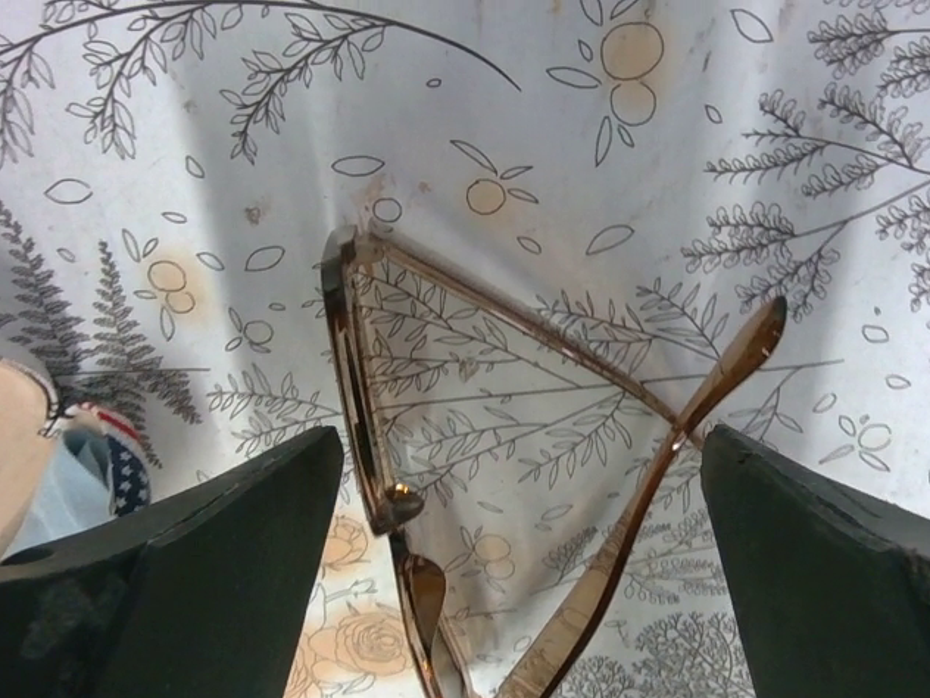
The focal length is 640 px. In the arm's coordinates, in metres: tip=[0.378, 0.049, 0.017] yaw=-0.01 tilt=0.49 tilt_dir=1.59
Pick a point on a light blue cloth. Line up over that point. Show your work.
Light blue cloth: at (71, 505)
Where the gripper would land: (519, 410)
Offset right in the picture ≈ -0.108 m
Offset up in the picture ≈ -0.015 m
Picture right, in the arm's axes = (cos(yaw), sin(yaw)) = (cos(-0.01), sin(-0.01)) = (1.000, -0.010)
Picture up, in the arm's axes = (-sin(yaw), cos(yaw)) = (0.010, 1.000)
Move = offset right × picture right + offset up × picture up = -0.108 × (1.000, -0.010) + (-0.015) × (0.010, 1.000) = (-0.108, -0.014) m
Goal = tip + move = (0.378, 0.049) + (-0.108, -0.014) = (0.270, 0.035) m
Length of the move = √((-0.108)² + (-0.014)²) = 0.109 m
Lined up to begin with (within 0.02 m)? 0.109 ≥ 0.02, so no
